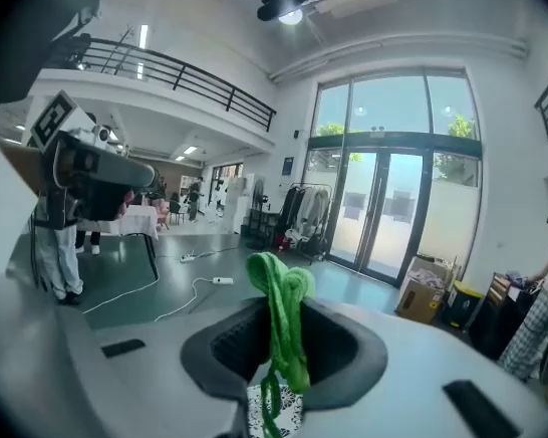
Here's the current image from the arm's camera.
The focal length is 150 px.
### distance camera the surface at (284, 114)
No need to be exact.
~356 cm

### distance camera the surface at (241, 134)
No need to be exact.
~317 cm

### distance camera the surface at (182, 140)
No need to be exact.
~405 cm

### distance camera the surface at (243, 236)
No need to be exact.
~378 cm

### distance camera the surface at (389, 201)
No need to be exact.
~216 cm

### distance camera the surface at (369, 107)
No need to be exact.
~233 cm

